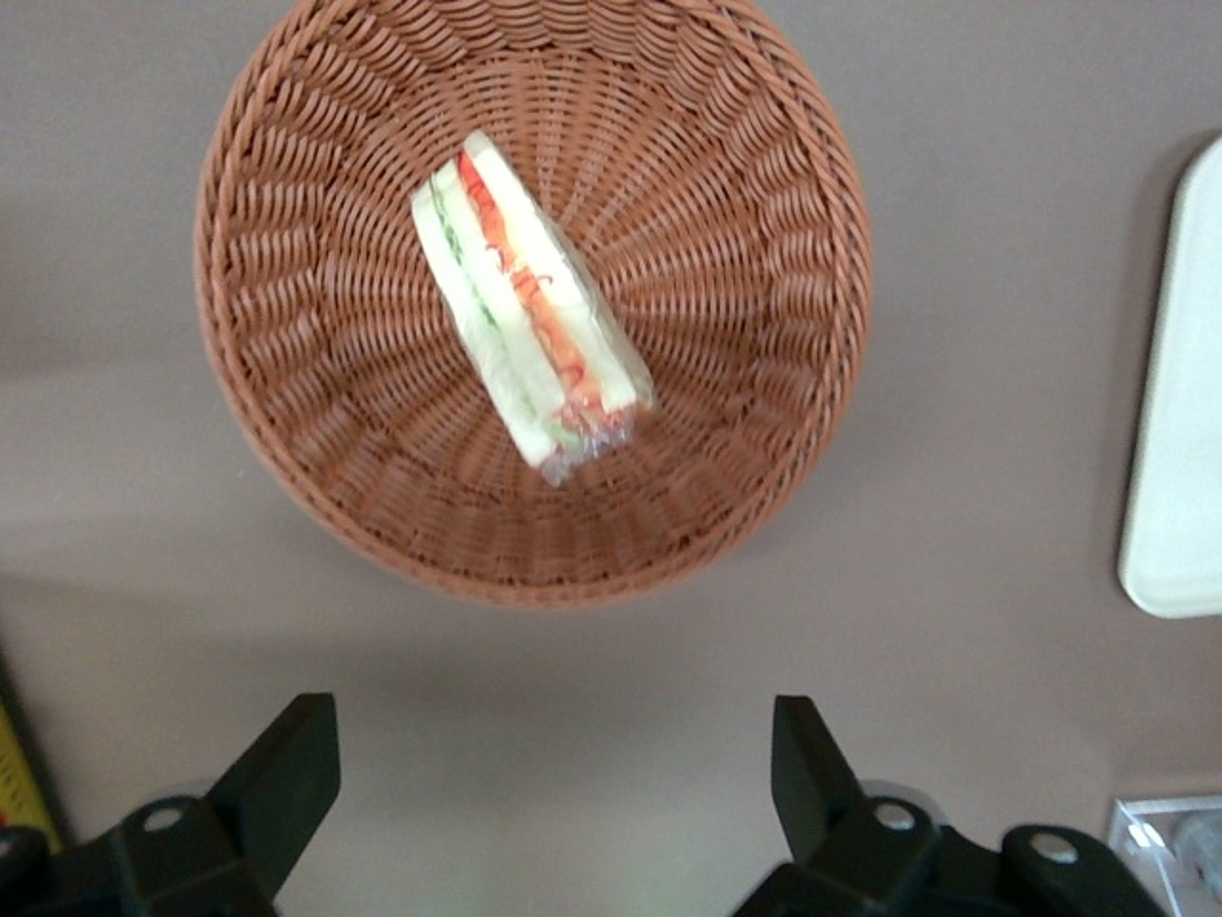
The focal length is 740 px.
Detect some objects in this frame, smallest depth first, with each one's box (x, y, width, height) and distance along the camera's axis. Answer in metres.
wrapped sandwich: [412, 132, 243, 353], 0.265 m
brown wicker basket: [197, 0, 674, 608], 0.341 m
white plastic tray: [1119, 141, 103, 476], 0.426 m

